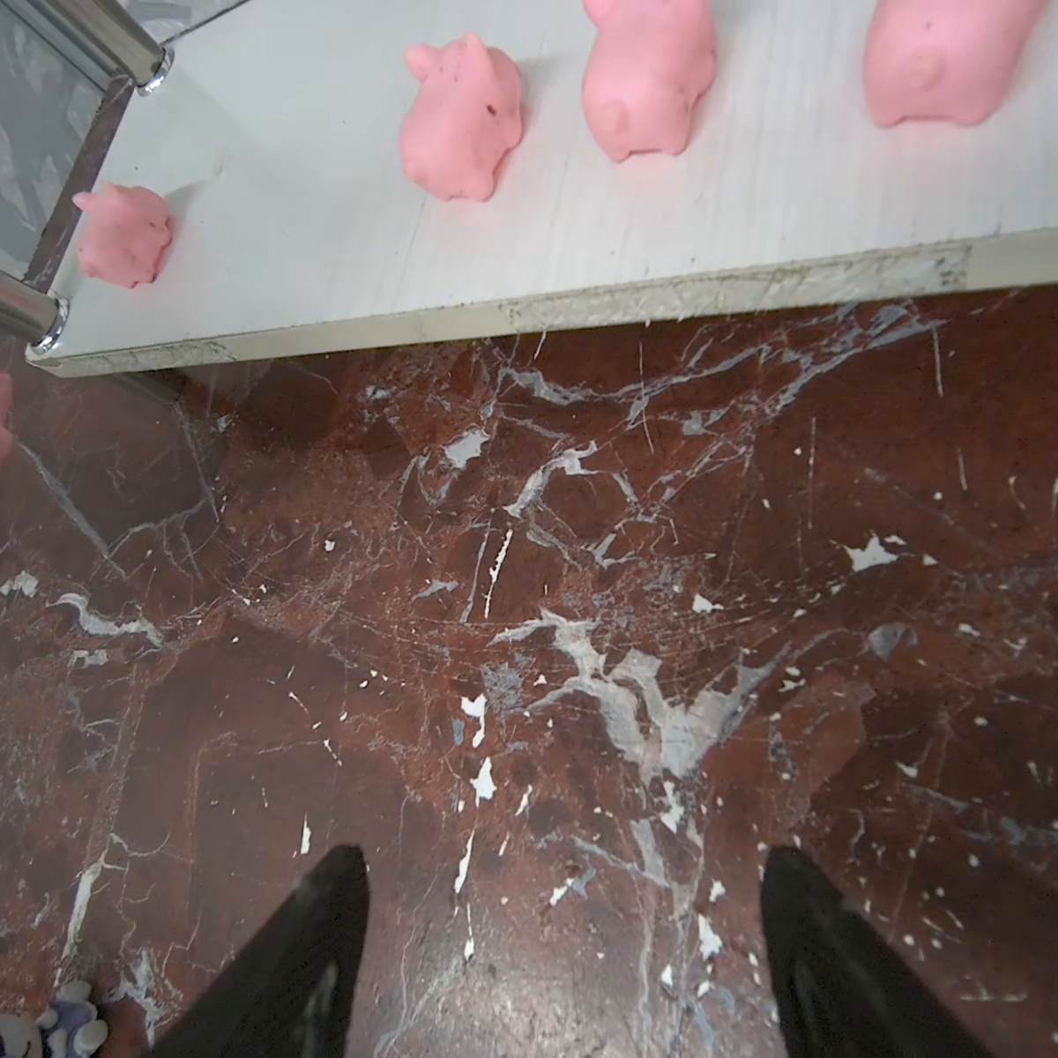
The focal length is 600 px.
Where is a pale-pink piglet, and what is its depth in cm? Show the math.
Pixel: (464, 126)
Opposite edges: (408, 112), (522, 120)
Size in pixels = √((522 − 408)² + (120 − 112)²) = 114 px
Actual size ≈ 3.4 cm
Distance from the camera = focal length × actual size / size in pixels = 600 × 3.4 / 114 = 17.9 cm
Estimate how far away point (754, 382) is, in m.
0.204
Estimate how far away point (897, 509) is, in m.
0.174
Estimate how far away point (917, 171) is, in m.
0.131
